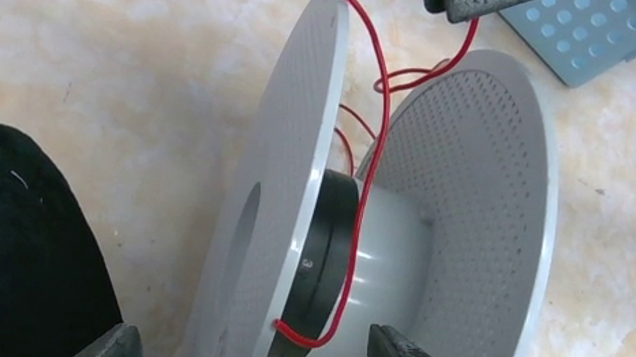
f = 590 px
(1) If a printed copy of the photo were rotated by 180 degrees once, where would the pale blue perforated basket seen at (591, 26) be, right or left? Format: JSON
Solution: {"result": "left"}
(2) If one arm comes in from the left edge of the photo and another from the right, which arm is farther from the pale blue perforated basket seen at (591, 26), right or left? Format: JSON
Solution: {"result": "left"}
